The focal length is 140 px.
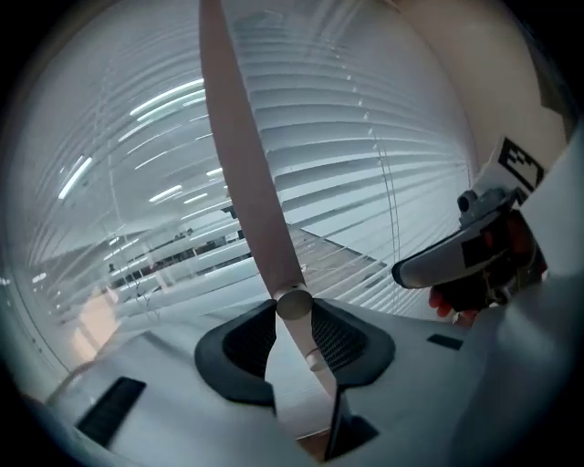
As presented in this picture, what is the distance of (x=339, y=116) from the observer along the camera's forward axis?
0.466 ft

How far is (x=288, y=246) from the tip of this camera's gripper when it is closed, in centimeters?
4.5

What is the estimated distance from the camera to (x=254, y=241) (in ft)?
0.32

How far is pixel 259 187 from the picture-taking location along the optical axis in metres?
0.09

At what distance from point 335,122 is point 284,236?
6.28 inches

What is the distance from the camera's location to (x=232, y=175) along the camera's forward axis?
3.49 inches

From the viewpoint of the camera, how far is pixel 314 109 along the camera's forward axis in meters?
0.13

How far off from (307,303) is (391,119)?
0.30 m

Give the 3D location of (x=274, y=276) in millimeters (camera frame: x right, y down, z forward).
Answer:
(-14, 33, 101)

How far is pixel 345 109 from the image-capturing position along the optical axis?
0.14 metres

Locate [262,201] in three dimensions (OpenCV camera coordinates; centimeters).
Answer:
(-2.1, -2.3, 9.5)

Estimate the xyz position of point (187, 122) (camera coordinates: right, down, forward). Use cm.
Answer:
(-10.9, -11.6, 10.0)

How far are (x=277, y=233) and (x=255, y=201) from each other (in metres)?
0.03

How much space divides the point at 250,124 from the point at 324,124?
10.2 cm

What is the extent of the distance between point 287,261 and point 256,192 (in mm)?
55

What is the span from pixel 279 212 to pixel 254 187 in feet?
0.09

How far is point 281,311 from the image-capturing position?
9.7 cm

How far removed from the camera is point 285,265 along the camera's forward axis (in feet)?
0.34

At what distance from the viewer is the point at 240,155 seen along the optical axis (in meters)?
0.09
